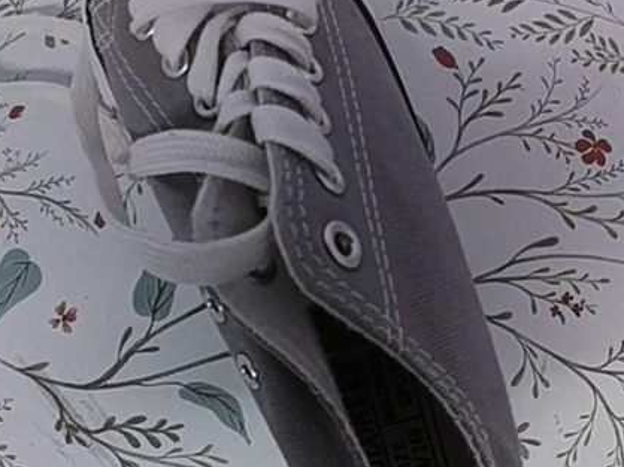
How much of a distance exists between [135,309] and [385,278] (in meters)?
0.099

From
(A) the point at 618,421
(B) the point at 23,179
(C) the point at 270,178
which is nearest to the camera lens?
(C) the point at 270,178

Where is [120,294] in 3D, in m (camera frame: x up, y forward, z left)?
(-0.020, 0.162, 0.064)

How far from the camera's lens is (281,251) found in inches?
3.38

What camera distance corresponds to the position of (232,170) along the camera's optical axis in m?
0.100

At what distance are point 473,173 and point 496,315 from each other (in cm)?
4.8

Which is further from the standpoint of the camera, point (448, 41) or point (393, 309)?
point (448, 41)

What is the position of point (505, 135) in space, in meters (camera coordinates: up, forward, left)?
(0.035, 0.167, -0.067)

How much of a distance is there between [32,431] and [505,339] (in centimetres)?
16.9

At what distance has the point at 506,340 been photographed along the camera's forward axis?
15.6 centimetres

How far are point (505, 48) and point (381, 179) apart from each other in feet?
0.340

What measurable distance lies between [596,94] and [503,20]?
0.149 ft

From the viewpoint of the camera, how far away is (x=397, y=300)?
9.4 centimetres

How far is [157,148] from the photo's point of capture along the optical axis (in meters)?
0.103

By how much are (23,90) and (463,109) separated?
16.7 centimetres

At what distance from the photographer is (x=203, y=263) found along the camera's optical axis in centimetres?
9.1

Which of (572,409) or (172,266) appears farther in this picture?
(572,409)

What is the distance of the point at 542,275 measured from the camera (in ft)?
0.520

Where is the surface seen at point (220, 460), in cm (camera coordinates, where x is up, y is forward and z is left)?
(-7.3, 15.2, 3.1)

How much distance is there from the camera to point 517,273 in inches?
6.26

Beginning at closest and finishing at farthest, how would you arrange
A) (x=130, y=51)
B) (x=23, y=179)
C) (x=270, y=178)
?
(x=270, y=178) < (x=130, y=51) < (x=23, y=179)

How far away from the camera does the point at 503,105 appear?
0.553 feet

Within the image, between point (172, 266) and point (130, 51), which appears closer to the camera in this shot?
point (172, 266)
